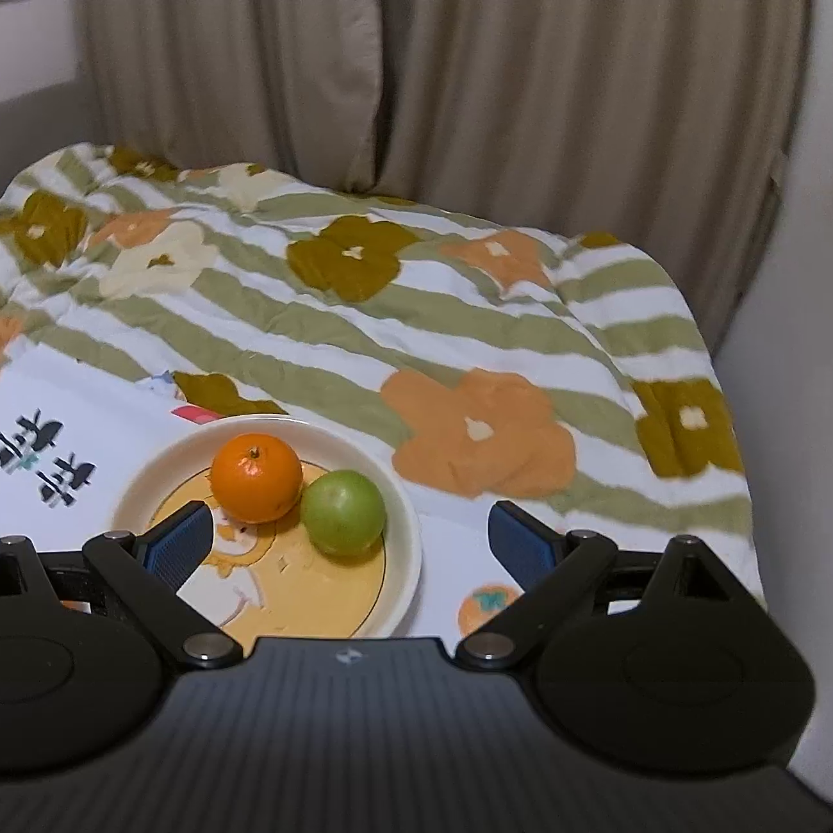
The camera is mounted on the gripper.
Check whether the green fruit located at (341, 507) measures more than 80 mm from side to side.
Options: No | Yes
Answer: No
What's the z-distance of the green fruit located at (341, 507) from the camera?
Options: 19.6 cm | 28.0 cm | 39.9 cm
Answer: 28.0 cm
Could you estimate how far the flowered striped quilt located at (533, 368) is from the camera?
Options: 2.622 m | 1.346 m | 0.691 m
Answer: 0.691 m
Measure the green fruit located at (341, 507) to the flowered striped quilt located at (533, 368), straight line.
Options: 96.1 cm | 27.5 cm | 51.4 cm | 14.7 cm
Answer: 51.4 cm
